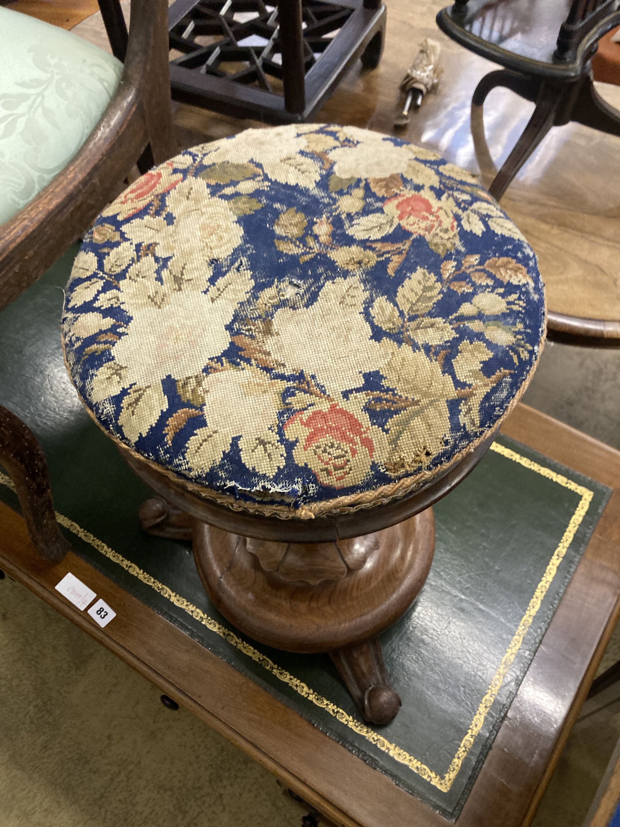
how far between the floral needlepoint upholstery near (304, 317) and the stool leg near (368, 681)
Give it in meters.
around 0.421 m
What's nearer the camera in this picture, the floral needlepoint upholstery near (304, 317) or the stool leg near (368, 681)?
the floral needlepoint upholstery
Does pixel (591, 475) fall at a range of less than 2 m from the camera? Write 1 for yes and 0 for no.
1
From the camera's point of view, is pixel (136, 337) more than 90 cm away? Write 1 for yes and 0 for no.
0
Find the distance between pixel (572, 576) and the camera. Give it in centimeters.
around 99.9 cm
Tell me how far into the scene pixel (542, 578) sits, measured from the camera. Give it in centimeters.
around 100.3 cm
